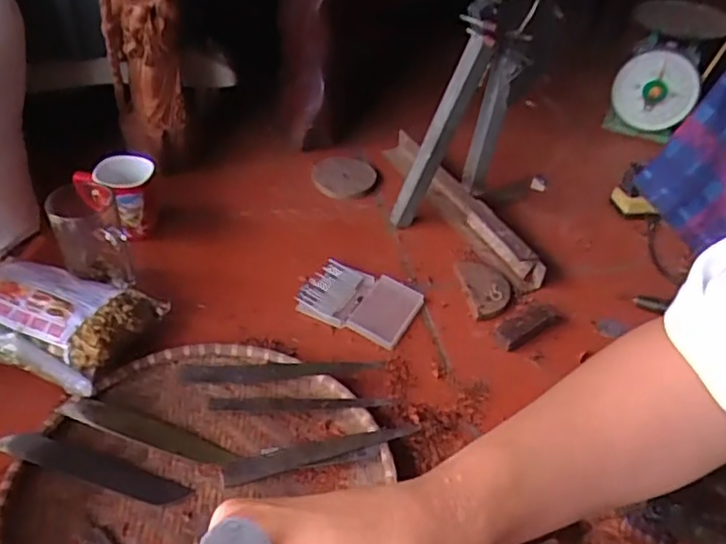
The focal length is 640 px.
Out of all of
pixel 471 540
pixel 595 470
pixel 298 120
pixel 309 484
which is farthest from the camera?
pixel 298 120

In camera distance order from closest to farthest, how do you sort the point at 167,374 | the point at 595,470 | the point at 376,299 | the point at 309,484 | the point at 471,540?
the point at 471,540
the point at 595,470
the point at 309,484
the point at 167,374
the point at 376,299

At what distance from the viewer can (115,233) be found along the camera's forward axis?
0.69 m

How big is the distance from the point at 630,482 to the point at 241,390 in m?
0.44

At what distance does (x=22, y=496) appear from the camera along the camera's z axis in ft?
1.78

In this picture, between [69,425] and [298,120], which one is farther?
[298,120]

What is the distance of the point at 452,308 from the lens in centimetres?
78.8

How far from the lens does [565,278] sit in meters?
0.85

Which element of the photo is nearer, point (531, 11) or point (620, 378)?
point (620, 378)

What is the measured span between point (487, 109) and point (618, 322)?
30.9cm

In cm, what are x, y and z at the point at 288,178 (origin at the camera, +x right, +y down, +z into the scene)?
(-11.5, -14.5, 97.8)

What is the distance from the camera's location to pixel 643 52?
42.44 inches

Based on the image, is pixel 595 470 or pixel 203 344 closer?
pixel 595 470

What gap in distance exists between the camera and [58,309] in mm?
652

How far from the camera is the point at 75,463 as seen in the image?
57.7 cm

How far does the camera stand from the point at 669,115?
3.663ft

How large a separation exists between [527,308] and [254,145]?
50.4 cm

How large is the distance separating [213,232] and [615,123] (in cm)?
73.4

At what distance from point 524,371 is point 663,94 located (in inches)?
25.77

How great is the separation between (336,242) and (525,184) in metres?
0.32

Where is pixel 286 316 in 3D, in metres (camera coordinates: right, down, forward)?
(-0.092, 0.054, 0.759)

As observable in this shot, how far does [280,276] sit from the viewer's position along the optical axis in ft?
2.74

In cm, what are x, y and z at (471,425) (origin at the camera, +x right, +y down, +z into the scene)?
(11.0, 15.7, 65.7)
